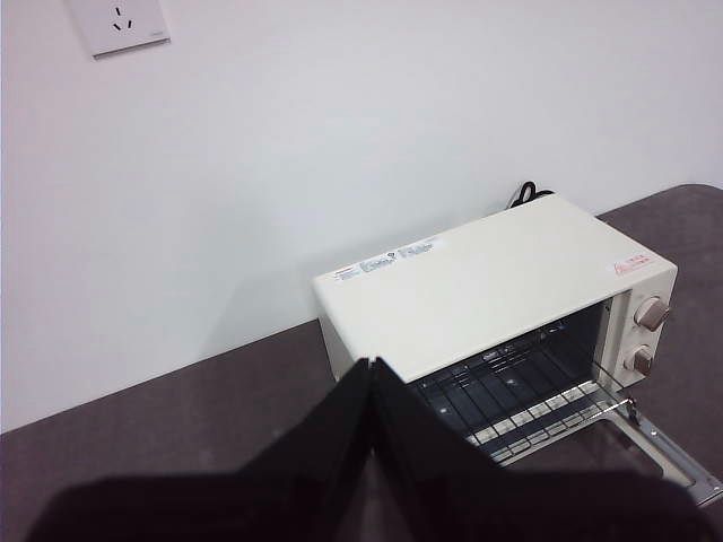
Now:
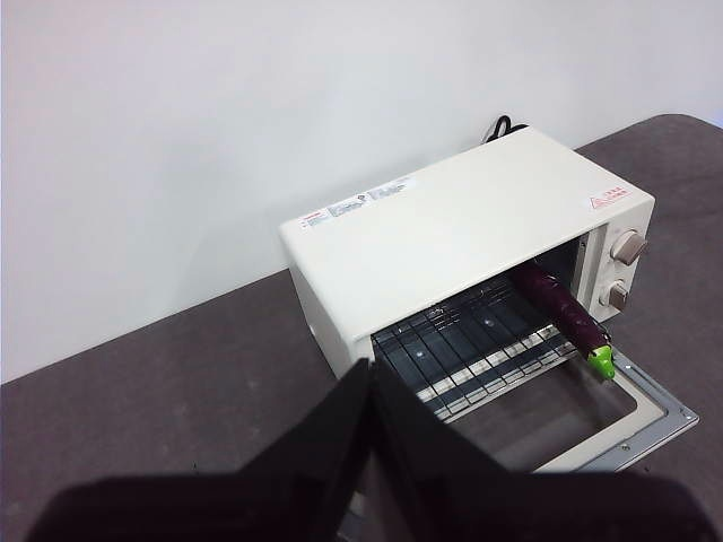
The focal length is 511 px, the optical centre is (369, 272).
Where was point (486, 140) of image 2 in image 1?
[511, 204]
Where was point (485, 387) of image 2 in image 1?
[509, 447]
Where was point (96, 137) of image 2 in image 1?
[150, 191]
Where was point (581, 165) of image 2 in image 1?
[603, 231]
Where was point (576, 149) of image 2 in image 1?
[599, 216]
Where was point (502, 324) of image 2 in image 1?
[526, 384]
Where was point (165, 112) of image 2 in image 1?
[214, 171]
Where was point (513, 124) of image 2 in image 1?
[538, 190]
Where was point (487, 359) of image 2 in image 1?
[511, 419]
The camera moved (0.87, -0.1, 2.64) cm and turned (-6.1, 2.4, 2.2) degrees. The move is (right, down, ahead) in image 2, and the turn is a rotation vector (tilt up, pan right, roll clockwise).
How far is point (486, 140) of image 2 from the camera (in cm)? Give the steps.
Match in image 1: (511, 204)
Lens distortion: small
Without the rotation = (511, 204) rotated by (6.1, -2.4, -2.2) degrees = (487, 144)
Shift in y = 144 - 140 = 4 px, too small to triangulate
Depth ≈ 90.3 cm
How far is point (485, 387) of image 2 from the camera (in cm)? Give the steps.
Match in image 1: (509, 447)
Lens distortion: small
Without the rotation = (509, 447) rotated by (6.1, -2.4, -2.2) degrees = (488, 382)
Shift in y = 382 - 387 = -5 px, too small to triangulate
Depth ≈ 59.4 cm
